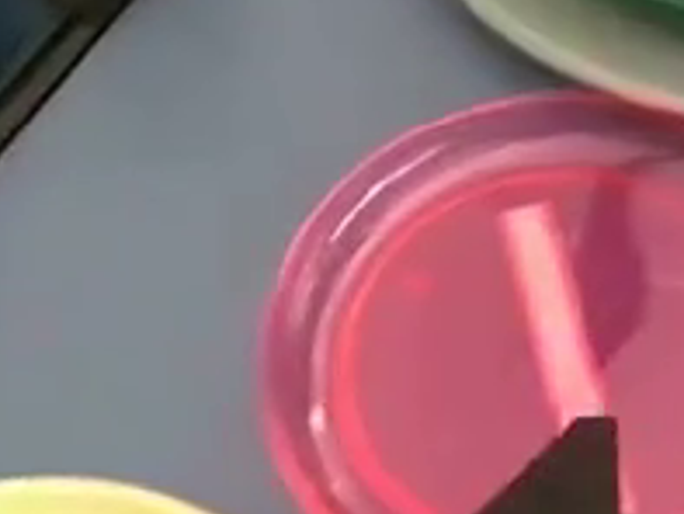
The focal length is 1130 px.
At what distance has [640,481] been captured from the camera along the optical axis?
0.907 feet

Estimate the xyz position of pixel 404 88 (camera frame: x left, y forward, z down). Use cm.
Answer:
(-2.1, 37.1, -5.4)

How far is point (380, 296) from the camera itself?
32.1cm

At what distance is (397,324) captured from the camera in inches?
12.48

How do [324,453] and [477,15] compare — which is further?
[477,15]

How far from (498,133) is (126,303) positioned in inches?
4.67

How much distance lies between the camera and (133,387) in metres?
0.330

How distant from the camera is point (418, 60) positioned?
37.7 centimetres

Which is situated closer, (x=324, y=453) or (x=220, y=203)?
(x=324, y=453)

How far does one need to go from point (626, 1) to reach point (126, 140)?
163mm

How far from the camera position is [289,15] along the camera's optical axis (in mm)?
401

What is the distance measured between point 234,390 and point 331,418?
0.033m

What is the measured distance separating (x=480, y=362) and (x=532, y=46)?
0.106 meters

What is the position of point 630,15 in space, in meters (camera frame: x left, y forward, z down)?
(-0.089, 0.346, -0.075)

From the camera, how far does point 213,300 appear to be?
1.121 ft

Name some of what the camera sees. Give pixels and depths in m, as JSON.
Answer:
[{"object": "small pink plate", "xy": [550, 324], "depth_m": 0.308}]

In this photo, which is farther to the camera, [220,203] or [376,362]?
[220,203]

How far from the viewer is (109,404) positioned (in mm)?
329
